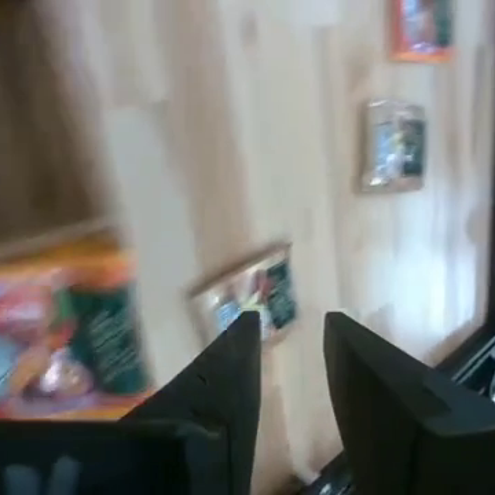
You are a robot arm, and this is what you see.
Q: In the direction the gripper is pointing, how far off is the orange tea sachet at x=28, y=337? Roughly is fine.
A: 0.03 m
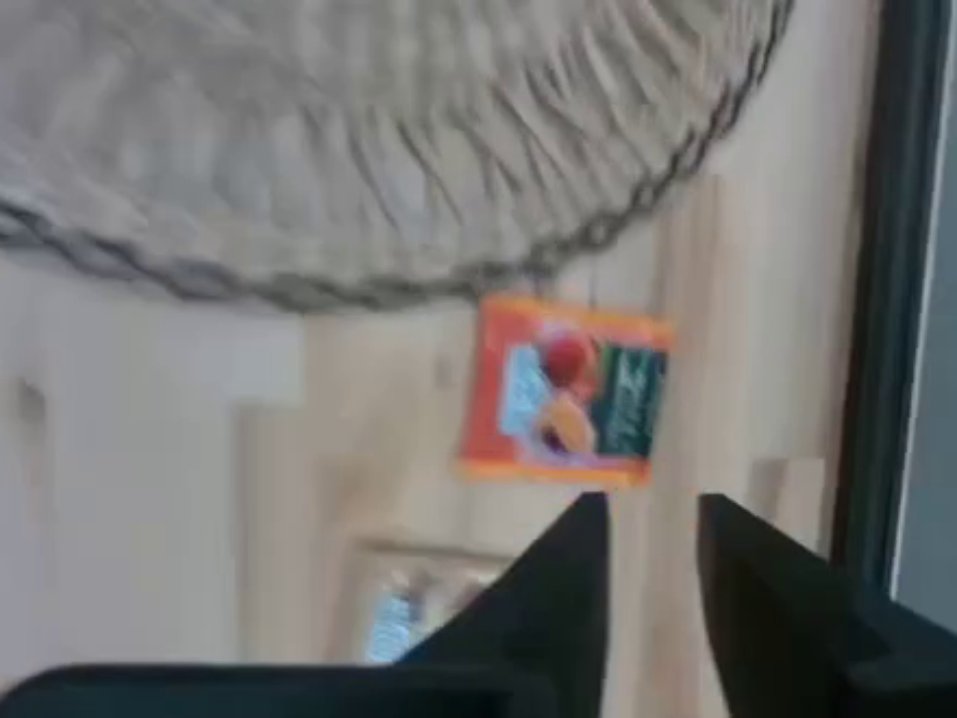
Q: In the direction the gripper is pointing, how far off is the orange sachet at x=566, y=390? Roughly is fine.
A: 0.15 m
